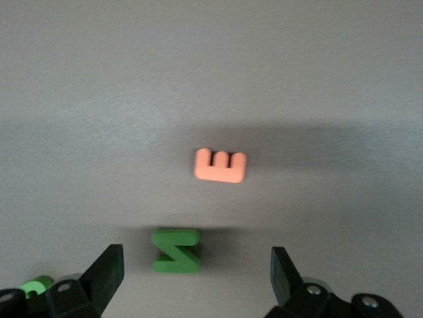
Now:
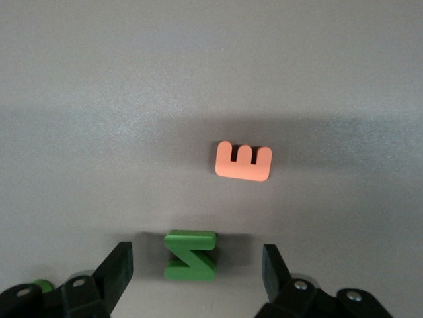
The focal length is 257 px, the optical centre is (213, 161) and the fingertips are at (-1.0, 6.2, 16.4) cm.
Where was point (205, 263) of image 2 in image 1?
[189, 257]
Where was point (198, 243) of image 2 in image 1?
[182, 239]
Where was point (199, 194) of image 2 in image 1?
[183, 195]
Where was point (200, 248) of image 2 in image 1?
[184, 243]
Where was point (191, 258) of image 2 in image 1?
[176, 253]
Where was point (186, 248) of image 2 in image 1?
[172, 244]
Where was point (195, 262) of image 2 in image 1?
[180, 256]
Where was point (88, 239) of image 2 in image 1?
[85, 238]
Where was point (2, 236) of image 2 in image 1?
[7, 236]
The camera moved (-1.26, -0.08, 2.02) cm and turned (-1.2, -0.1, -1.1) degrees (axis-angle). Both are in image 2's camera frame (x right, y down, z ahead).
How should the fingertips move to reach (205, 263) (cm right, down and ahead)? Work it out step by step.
Same point in image 1: (189, 257)
Lens distortion: small
Corrected for the turn = (189, 257) rotated by (1.2, 0.1, 1.1) degrees = (188, 250)
Parallax in x = 188 − 205 = -17 px
Pixels from centre = 188 − 213 = -25 px
Depth = (focal length × move right − pixels from centre × move ahead) ÷ parallax = (257 × (-1.26) − (-25) × 2.02) ÷ (-17) = (-323.82 − (-50.5)) ÷ (-17) = -273.32 ÷ (-17) = 16.1 cm
Right of the camera = (x − centre x) × depth ÷ focal length = (205 − 213) × 16.1 ÷ 257 = -0.5 cm
Down from the camera = (y − centre y) × depth ÷ focal length = (263 − 161) × 16.1 ÷ 257 = 6.4 cm
From the fingertips = (right, down, depth) − fingertips = (-0.5, 6.4, 16.1) − (-1.0, 6.2, 16.4) = (0.5, 0.2, -0.3) cm
Between the fingers? yes
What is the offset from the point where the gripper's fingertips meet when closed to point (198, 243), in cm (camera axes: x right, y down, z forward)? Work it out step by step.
Same point in image 1: (182, 239)
Lens distortion: small
Corrected for the turn = (182, 239) rotated by (1.2, 0.1, 1.1) degrees = (181, 233)
Parallax in x = 181 − 198 = -17 px
Pixels from centre = 181 − 213 = -32 px
Depth = (focal length × move right − pixels from centre × move ahead) ÷ parallax = (257 × (-1.26) − (-32) × 2.02) ÷ (-17) = (-323.82 − (-64.64)) ÷ (-17) = -259.18 ÷ (-17) = 15.2 cm
Right of the camera = (x − centre x) × depth ÷ focal length = (198 − 213) × 15.2 ÷ 257 = -0.9 cm
Down from the camera = (y − centre y) × depth ÷ focal length = (243 − 161) × 15.2 ÷ 257 = 4.8 cm
From the fingertips = (right, down, depth) − fingertips = (-0.9, 4.8, 15.2) − (-1.0, 6.2, 16.4) = (0.1, -1.4, -1.2) cm
Between the fingers? maybe
